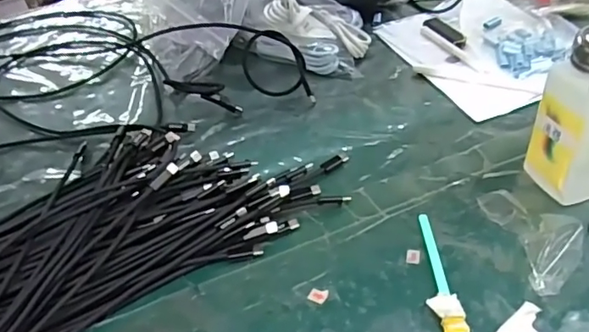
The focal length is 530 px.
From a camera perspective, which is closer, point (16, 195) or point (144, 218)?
point (144, 218)

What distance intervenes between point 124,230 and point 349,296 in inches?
6.67

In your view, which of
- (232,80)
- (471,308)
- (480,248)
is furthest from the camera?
(232,80)

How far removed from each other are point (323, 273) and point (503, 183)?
0.166 m

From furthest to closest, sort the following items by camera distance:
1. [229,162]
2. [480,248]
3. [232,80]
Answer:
[232,80]
[229,162]
[480,248]

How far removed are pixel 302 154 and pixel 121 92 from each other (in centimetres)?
25.4

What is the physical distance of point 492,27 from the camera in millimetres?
603

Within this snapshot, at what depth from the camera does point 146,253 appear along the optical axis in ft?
1.283

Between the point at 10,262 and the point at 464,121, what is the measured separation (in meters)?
0.390

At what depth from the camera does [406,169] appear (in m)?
0.451

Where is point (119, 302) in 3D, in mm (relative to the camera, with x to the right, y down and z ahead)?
(-123, 96, 377)

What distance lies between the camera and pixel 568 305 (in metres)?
0.329

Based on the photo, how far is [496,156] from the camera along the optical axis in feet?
1.457

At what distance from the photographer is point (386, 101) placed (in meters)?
0.535

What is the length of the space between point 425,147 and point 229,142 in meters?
0.184

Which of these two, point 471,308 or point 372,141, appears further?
point 372,141

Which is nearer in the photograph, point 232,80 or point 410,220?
point 410,220

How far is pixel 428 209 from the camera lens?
411mm

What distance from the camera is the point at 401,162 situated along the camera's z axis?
46.0 centimetres

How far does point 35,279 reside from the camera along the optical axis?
0.367 metres

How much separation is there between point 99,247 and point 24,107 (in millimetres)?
304

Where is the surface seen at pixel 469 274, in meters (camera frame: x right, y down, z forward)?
(0.121, 0.075, 0.359)

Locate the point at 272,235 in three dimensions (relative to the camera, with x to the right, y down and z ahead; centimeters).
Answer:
(-1.7, 5.3, 40.7)
